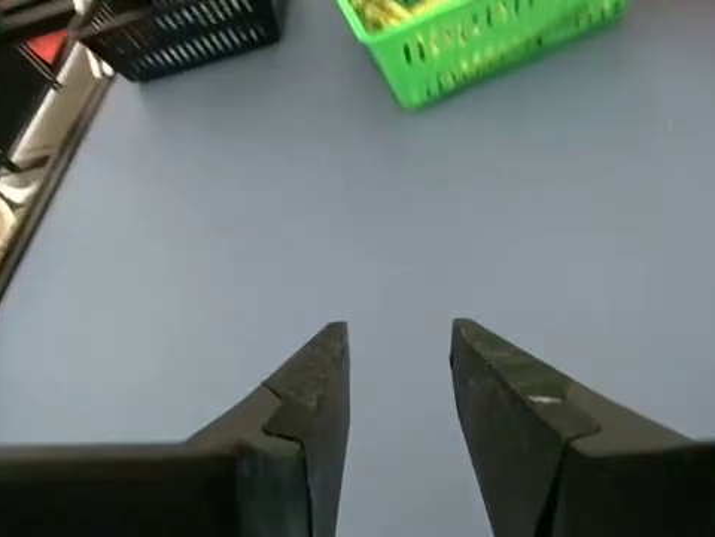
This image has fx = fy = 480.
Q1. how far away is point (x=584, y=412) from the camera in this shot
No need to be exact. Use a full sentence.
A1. The z-distance from the camera to point (x=584, y=412) is 0.07 m.

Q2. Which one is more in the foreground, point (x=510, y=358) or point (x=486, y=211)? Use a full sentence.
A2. Point (x=510, y=358) and point (x=486, y=211) differ in depth, and the closer of them is point (x=510, y=358).

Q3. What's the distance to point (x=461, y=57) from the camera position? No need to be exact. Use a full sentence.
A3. Seen from the camera, point (x=461, y=57) lies at a depth of 0.24 m.

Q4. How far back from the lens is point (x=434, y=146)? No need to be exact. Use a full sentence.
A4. The depth at point (x=434, y=146) is 0.25 m.

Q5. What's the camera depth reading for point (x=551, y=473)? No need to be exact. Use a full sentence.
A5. The camera's distance to point (x=551, y=473) comes out to 0.06 m.

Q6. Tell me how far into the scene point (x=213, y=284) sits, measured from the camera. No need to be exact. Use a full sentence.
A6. The image puts point (x=213, y=284) at a depth of 0.25 m.

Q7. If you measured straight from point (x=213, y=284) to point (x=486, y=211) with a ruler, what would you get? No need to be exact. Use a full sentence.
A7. The straight-line distance between point (x=213, y=284) and point (x=486, y=211) is 0.14 m.

